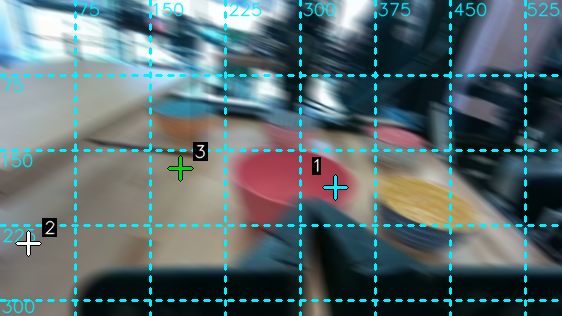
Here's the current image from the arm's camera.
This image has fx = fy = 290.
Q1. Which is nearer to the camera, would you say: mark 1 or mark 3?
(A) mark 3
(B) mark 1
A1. B

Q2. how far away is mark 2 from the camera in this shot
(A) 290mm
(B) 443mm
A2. A

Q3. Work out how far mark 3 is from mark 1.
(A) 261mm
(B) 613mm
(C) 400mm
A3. A

